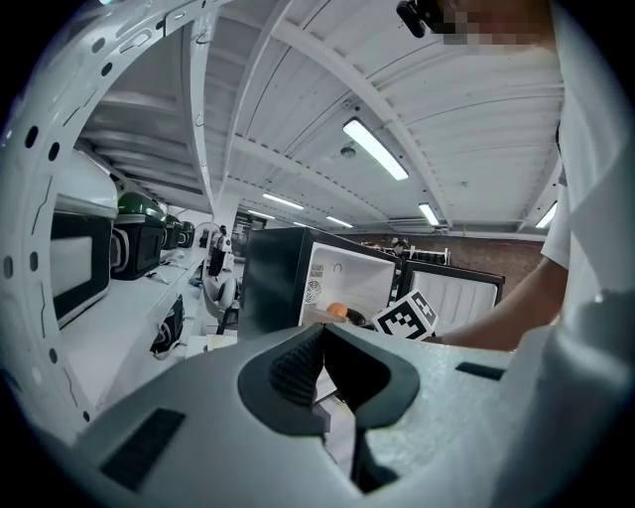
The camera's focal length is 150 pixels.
Q: What's the distance to the spot at pixel x=301, y=145 from the camera position?
a) 1.5 m
b) 2.1 m
A: b) 2.1 m
Q: Pick the farther one: the spot at pixel x=257, y=174 or the spot at pixel x=409, y=166.
a) the spot at pixel x=409, y=166
b) the spot at pixel x=257, y=174
A: b) the spot at pixel x=257, y=174
Q: Could you tell me how far apart the spot at pixel x=415, y=305 and the spot at pixel x=374, y=241 really are?
a) 7.7 m
b) 3.0 m
c) 12.2 m
d) 4.8 m
A: d) 4.8 m
Q: Based on this photo, what's the distance between the spot at pixel x=257, y=174 and the spot at pixel x=367, y=180?
a) 1.5 m
b) 4.3 m
c) 7.1 m
d) 2.6 m
A: d) 2.6 m
Q: distance camera the spot at pixel x=374, y=241
a) 10.0 m
b) 2.2 m
c) 4.7 m
A: c) 4.7 m
Q: What distance separates the spot at pixel x=367, y=180 from the camera?
a) 4.8 m
b) 2.8 m
c) 0.9 m
d) 1.6 m
A: b) 2.8 m
